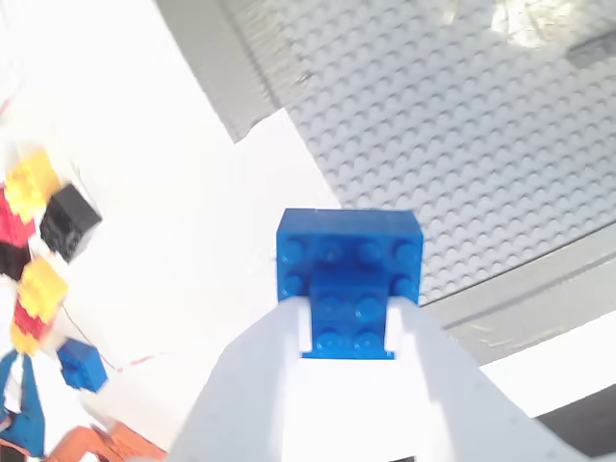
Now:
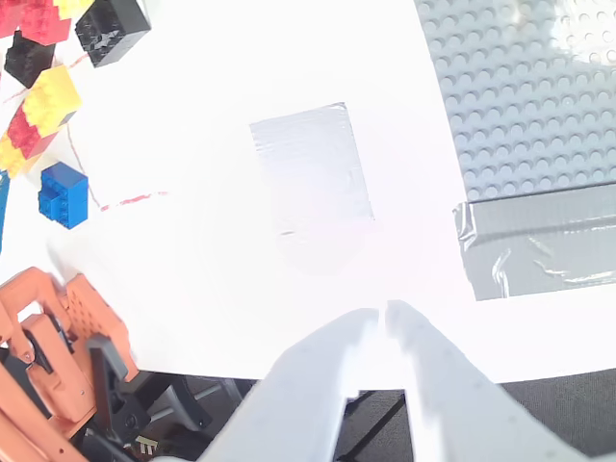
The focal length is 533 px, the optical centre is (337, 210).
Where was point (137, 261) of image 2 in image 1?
[159, 406]
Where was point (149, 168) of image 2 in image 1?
[143, 334]
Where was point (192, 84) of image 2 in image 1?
[153, 261]
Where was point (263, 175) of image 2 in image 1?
[234, 325]
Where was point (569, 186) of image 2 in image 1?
[491, 272]
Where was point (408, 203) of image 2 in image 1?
hidden
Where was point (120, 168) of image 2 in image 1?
[120, 336]
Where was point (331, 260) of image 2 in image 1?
[312, 378]
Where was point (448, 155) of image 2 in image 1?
hidden
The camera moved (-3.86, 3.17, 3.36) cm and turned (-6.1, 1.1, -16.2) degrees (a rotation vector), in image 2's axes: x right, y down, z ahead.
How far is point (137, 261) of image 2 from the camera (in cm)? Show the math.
Match in image 1: (159, 406)
Lens distortion: too large to triangulate
Depth by eye ≈ 32.0 cm
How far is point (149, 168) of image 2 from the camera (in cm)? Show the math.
Match in image 1: (143, 334)
Lens distortion: too large to triangulate
Depth by eye ≈ 28.5 cm
